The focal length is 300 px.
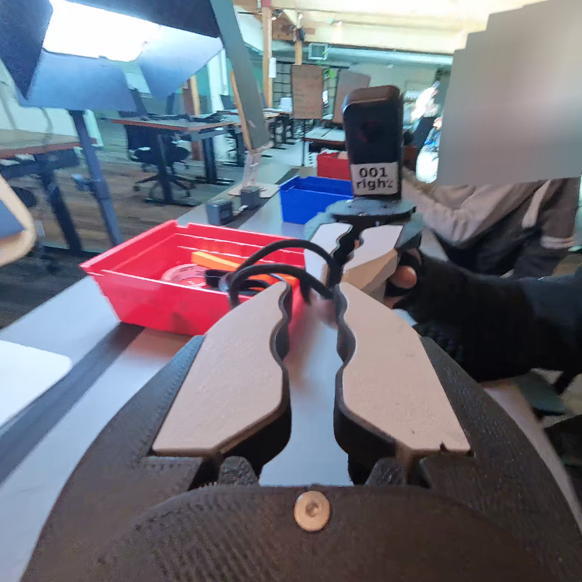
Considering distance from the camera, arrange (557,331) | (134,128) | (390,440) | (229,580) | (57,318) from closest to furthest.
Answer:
(229,580), (390,440), (557,331), (57,318), (134,128)

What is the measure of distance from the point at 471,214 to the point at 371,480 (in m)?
1.052

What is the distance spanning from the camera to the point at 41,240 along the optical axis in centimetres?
245.9

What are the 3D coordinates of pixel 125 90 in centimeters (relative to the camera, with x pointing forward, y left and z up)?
(60.5, 30.1, 36.9)

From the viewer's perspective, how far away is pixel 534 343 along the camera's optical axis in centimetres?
33.2

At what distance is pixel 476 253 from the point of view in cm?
100.8

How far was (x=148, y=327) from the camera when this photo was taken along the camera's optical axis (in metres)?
0.493

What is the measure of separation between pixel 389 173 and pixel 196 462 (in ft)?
0.841

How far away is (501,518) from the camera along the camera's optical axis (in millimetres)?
47

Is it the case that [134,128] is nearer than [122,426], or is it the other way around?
[122,426]

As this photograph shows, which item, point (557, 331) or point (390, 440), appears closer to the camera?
point (390, 440)

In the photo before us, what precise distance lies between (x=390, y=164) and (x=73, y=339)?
0.492 m

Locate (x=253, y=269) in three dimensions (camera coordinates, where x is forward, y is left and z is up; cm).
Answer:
(14.5, 1.7, 1.0)

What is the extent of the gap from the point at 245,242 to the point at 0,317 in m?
1.770

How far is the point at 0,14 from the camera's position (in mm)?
395

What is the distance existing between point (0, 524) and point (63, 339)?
0.832 feet

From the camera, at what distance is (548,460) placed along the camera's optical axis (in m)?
0.299

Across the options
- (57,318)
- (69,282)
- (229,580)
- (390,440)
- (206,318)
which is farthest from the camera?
(69,282)

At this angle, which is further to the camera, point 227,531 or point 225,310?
point 225,310

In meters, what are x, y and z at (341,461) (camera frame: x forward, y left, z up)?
(0.304, -0.056, -0.183)

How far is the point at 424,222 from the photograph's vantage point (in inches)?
37.57

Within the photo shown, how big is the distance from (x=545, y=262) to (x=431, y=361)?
109.5 cm

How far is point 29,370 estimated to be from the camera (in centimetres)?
41.0
